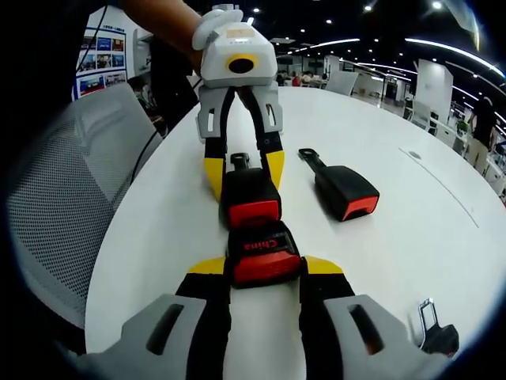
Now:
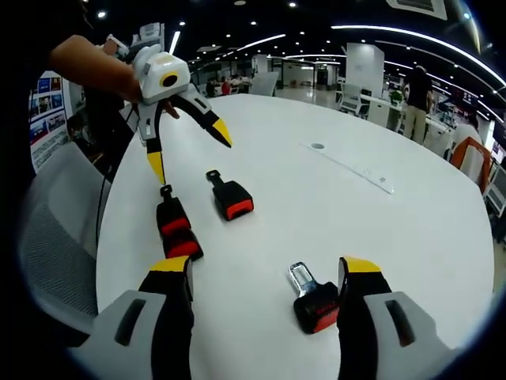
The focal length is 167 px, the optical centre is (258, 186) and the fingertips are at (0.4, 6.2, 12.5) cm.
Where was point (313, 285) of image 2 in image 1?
out of view
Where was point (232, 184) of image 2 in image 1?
[344, 169]
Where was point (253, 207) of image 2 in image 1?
[373, 209]
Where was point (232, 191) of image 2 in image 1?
[351, 181]
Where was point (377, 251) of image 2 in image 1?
out of view
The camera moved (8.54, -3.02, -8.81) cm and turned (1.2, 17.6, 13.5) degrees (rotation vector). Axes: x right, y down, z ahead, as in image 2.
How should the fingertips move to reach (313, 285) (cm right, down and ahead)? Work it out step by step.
In image 1: out of view, so can't triangulate
Depth by eye: about 15.2 cm
Right of the camera: about 6.0 cm
Down from the camera: about 10.8 cm
Offset = (right, down, depth) - fingertips = (6.0, 10.8, 15.2) - (0.4, 6.2, 12.5) = (5.6, 4.6, 2.7) cm
Would the fingertips close on that exact spot? no
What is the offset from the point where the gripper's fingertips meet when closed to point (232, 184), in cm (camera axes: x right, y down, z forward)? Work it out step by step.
In image 1: (344, 169)
Lens distortion: too large to triangulate
Depth by eye: about 29.0 cm
Right of the camera = (x - centre x) * depth / focal length = (232 - 258) * 29.0 / 167 = -4.5 cm
Down from the camera = (y - centre y) * depth / focal length = (184 - 186) * 29.0 / 167 = -0.3 cm
Offset = (right, down, depth) - fingertips = (-4.5, -0.3, 29.0) - (0.4, 6.2, 12.5) = (-4.9, -6.5, 16.5) cm
Would the fingertips close on that exact spot? no
